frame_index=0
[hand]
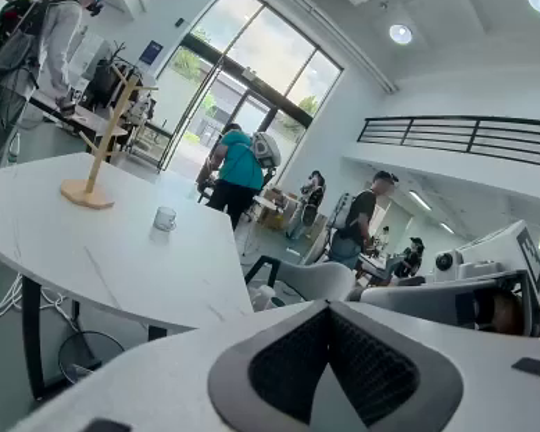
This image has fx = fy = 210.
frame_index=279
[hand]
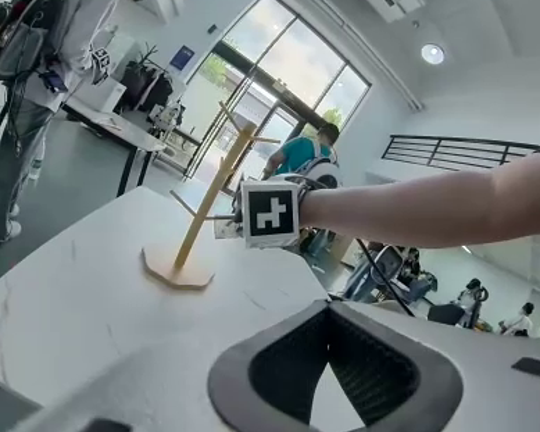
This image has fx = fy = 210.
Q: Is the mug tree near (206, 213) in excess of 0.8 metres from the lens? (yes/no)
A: No
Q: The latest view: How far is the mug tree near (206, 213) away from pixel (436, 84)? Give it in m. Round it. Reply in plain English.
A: The distance separating the mug tree near (206, 213) and pixel (436, 84) is roughly 6.5 metres.
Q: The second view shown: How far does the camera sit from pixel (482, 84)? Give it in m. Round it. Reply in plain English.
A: Pixel (482, 84) lies at roughly 2.6 metres from the camera.
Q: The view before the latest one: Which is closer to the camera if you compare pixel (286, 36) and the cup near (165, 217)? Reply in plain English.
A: Between the cup near (165, 217) and pixel (286, 36), the nearer to the camera turns out to be the cup near (165, 217).
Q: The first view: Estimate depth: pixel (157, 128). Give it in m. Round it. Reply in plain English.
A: The distance from the camera to pixel (157, 128) is 4.0 metres.
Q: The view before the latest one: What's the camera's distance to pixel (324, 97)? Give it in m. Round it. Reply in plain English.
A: Pixel (324, 97) is at a depth of 4.7 metres.
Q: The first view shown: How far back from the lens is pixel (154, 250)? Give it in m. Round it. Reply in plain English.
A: The distance from the camera to pixel (154, 250) is 0.5 metres.
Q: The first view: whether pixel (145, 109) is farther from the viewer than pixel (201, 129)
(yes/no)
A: No
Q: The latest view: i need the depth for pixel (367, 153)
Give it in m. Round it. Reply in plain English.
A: From where the picture was taken, pixel (367, 153) is about 4.8 metres away.
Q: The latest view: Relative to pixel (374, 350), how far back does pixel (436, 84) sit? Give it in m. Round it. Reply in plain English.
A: Depth-wise, pixel (436, 84) exceeds pixel (374, 350) by 3.7 metres.
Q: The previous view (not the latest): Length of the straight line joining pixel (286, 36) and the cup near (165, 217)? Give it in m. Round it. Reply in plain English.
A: The distance from pixel (286, 36) to the cup near (165, 217) is 5.4 metres.
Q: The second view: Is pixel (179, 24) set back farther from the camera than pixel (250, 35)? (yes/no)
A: No
